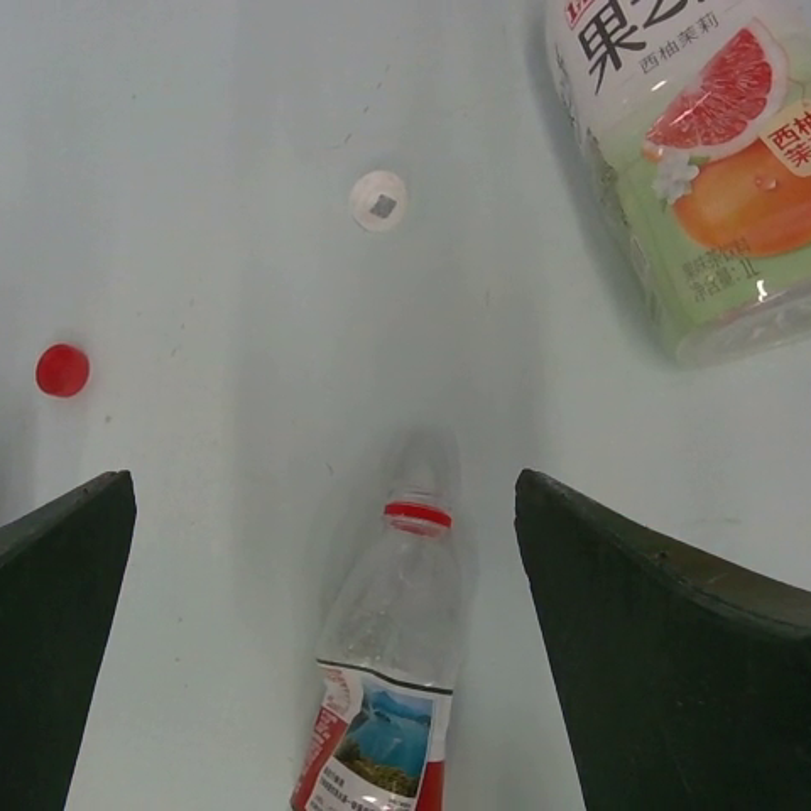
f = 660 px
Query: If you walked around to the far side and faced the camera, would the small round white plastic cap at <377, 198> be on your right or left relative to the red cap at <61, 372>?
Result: Left
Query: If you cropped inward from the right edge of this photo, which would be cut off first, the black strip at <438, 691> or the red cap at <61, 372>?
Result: The black strip
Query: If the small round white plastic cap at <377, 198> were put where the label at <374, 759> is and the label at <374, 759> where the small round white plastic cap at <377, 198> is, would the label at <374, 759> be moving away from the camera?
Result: Yes
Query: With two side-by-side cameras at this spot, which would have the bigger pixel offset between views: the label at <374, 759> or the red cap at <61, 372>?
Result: The label
